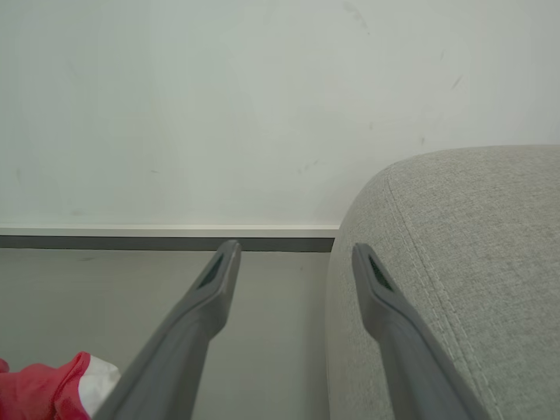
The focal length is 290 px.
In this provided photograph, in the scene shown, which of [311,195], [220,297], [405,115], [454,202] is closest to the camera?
[220,297]

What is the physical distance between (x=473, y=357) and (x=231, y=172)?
47.4cm

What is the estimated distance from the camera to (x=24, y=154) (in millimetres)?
546

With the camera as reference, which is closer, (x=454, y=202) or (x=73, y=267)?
(x=454, y=202)

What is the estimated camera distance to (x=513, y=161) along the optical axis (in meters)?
0.19

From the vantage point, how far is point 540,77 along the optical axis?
1.293 feet

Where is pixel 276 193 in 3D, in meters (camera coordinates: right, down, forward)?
(-0.007, -0.031, 0.547)

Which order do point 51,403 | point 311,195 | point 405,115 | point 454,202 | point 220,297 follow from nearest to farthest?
1. point 220,297
2. point 454,202
3. point 51,403
4. point 405,115
5. point 311,195

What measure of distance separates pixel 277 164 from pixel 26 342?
0.52 meters

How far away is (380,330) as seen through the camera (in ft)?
0.26

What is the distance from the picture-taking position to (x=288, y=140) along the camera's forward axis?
489 millimetres

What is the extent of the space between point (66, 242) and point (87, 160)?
0.770 ft

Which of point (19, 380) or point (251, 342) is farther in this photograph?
point (251, 342)

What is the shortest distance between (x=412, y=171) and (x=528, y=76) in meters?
0.35

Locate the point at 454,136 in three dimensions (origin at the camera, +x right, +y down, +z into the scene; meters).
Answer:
(0.287, -0.122, 0.456)

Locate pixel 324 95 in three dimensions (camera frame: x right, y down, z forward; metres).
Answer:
(0.067, -0.174, 0.444)

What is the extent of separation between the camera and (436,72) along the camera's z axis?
410 millimetres

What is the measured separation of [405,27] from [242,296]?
497 millimetres

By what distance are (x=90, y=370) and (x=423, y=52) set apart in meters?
0.56

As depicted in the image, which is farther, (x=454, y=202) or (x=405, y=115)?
(x=405, y=115)

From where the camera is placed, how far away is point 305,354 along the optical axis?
1.422 feet

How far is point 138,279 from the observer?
0.58 metres

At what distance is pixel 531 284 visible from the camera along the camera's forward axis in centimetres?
11.7
